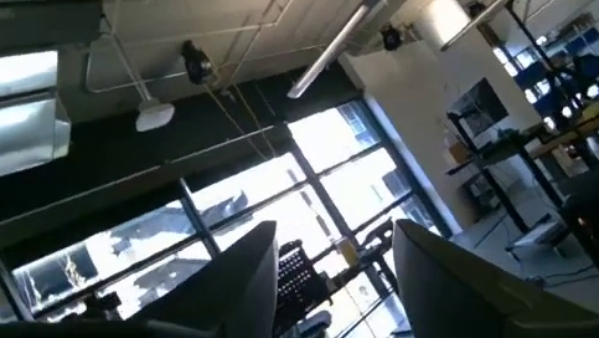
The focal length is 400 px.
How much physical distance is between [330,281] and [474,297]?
2239 mm

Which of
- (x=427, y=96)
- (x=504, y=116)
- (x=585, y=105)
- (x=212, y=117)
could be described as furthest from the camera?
(x=427, y=96)

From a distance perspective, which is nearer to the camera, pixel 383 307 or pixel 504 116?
pixel 504 116

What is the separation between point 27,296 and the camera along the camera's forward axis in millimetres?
2907

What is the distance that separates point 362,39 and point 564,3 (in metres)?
1.90

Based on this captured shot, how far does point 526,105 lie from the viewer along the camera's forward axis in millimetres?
2933

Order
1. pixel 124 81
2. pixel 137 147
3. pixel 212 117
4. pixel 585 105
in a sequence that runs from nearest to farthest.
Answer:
1. pixel 585 105
2. pixel 124 81
3. pixel 137 147
4. pixel 212 117

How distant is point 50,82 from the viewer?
2.36 metres

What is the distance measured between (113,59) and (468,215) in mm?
3654

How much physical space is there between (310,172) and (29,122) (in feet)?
8.02

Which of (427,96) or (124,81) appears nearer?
(124,81)

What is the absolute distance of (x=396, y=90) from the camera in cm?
446.0

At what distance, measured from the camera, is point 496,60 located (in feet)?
12.92

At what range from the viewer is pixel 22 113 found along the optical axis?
238.2cm

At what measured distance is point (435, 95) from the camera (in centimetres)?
451.7

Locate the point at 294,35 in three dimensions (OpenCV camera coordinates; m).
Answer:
(-0.049, -1.291, 3.884)

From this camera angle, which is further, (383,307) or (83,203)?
(383,307)

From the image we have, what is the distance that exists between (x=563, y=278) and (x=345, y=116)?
2.64 meters

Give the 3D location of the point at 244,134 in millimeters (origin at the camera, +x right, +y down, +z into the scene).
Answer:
(-537, -335, 3952)

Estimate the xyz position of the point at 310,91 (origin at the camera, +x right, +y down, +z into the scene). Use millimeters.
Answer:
(123, -857, 4447)

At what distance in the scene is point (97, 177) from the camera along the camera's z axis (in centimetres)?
324.4

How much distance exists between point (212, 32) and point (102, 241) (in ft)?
6.22

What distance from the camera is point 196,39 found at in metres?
3.14
